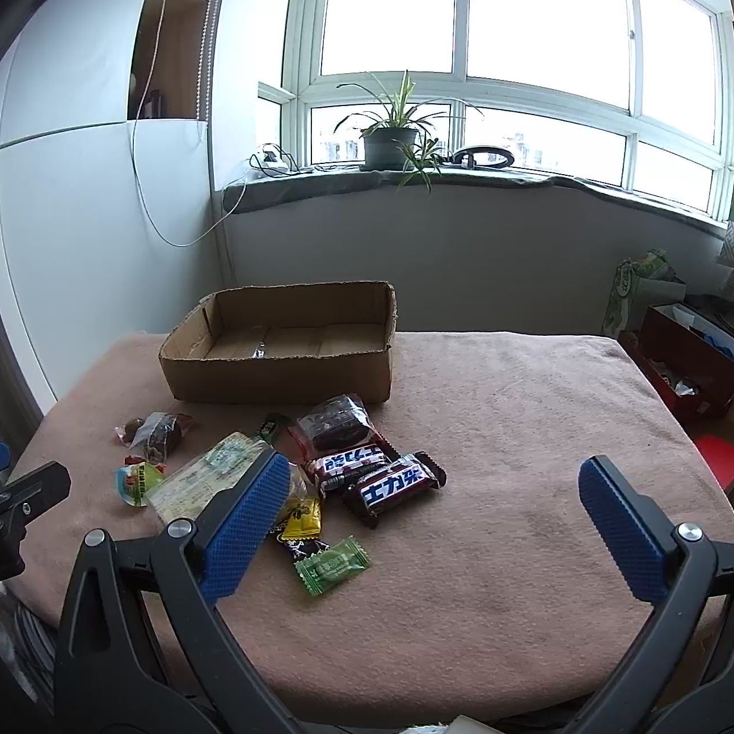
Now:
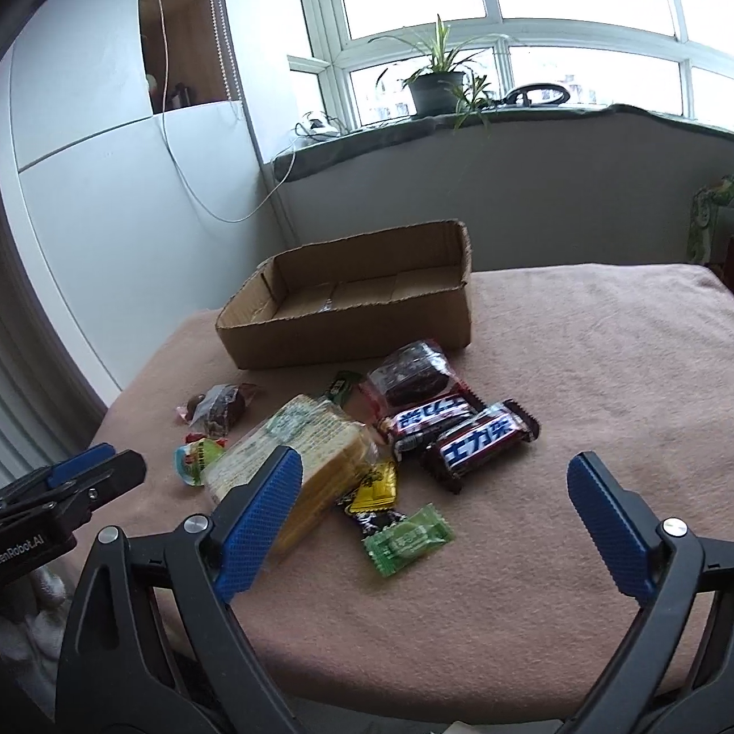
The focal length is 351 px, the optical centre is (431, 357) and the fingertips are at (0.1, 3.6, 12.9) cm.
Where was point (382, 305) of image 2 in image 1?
[315, 359]
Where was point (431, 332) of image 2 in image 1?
[355, 388]
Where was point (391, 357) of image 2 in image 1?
[318, 407]
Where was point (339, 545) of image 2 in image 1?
[270, 568]
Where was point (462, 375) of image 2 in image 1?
[379, 427]
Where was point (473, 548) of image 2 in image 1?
[387, 575]
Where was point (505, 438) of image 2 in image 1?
[415, 484]
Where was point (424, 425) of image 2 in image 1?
[345, 469]
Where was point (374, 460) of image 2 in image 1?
[303, 496]
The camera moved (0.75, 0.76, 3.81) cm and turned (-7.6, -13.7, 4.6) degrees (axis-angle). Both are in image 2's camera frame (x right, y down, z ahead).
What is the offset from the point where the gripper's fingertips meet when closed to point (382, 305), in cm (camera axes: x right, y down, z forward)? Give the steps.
Same point in image 1: (315, 359)
Lens distortion: too large to triangulate
Depth by eye ≈ 27.2 cm
Right of the camera = (x − centre x) × depth ÷ focal length = (382 − 431) × 27.2 ÷ 351 = -3.8 cm
Down from the camera = (y − centre y) × depth ÷ focal length = (305 − 357) × 27.2 ÷ 351 = -4.0 cm
Offset = (right, down, depth) − fingertips = (-3.8, -4.0, 27.2) − (0.1, 3.6, 12.9) = (-3.9, -7.6, 14.3) cm
Would the fingertips close on that exact spot? no
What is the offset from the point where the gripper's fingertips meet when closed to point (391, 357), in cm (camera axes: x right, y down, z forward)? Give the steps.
Same point in image 1: (318, 407)
Lens distortion: too large to triangulate
Depth by eye ≈ 26.2 cm
Right of the camera = (x − centre x) × depth ÷ focal length = (391 − 431) × 26.2 ÷ 351 = -3.0 cm
Down from the camera = (y − centre y) × depth ÷ focal length = (357 − 357) × 26.2 ÷ 351 = 0.0 cm
Offset = (right, down, depth) − fingertips = (-3.0, 0.0, 26.2) − (0.1, 3.6, 12.9) = (-3.1, -3.6, 13.3) cm
Would the fingertips close on that exact spot? no
